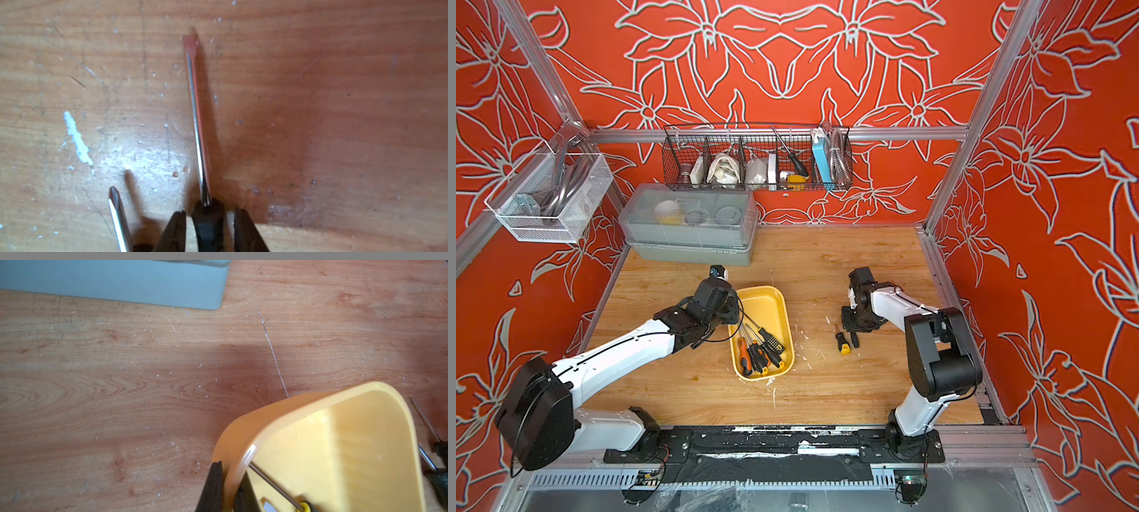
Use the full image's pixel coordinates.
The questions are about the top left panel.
hand lateral shift for the stubby screwdriver at (118, 223) ... 4.5 centimetres to the left
fingertips → the black-handled screwdriver at (197, 109) ... 5.3 centimetres
